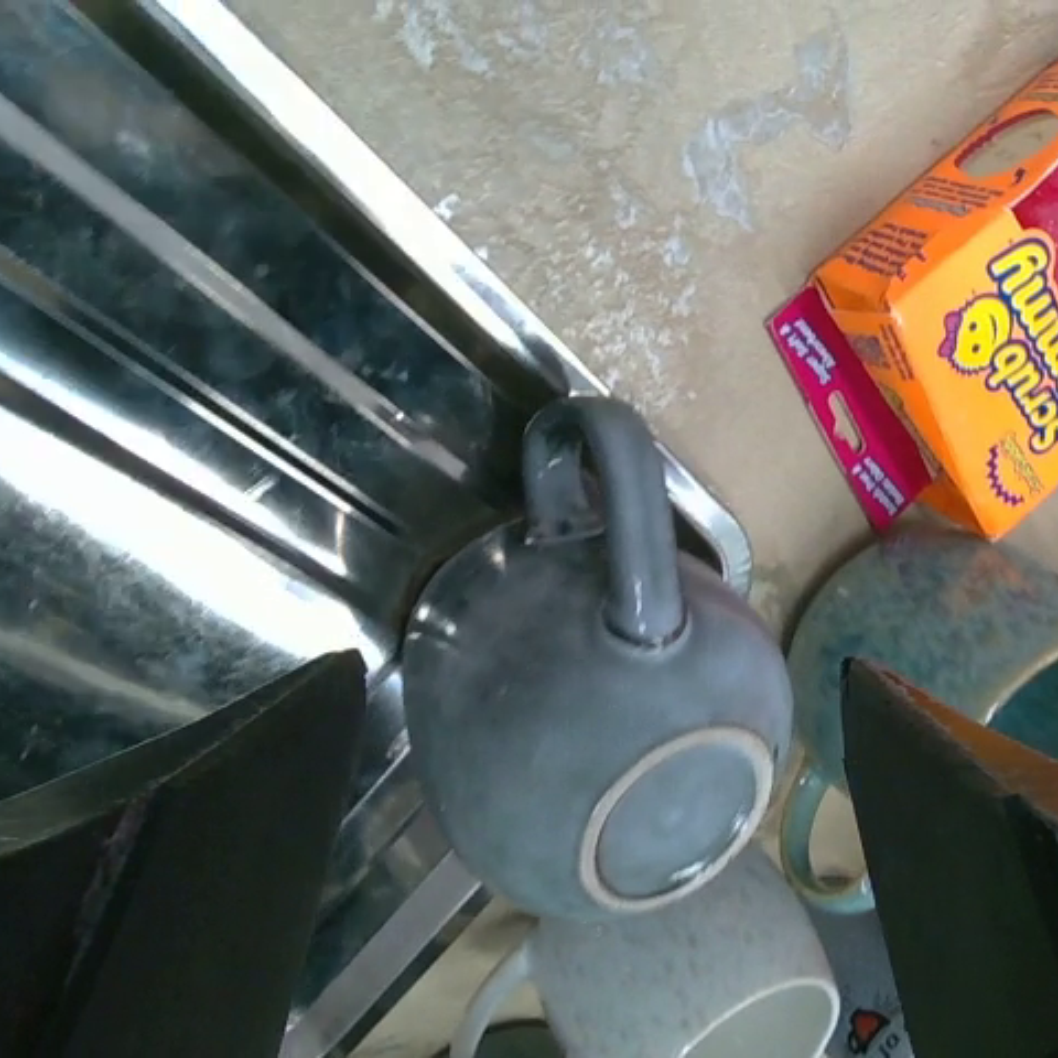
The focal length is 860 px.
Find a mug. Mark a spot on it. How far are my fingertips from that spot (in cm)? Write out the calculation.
Where the fingertips would meet: pixel (599, 678), depth ≈ 14.8 cm
Mug: pixel (713, 975), depth ≈ 25.7 cm
Forward = object depth − fingertip depth = 25.7 − 14.8 = 10.9 cm
Right of the fingertips ≈ 2.8 cm
Down from the fingertips ≈ 10.8 cm
Distance = √(forward² + right² + down²) = √(10.9² + 2.8² + 10.8²) = 15.6 cm
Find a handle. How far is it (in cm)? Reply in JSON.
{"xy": [644, 611], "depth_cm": 18.2}
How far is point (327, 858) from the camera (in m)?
0.13
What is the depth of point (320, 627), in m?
0.23
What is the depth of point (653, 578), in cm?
18.2
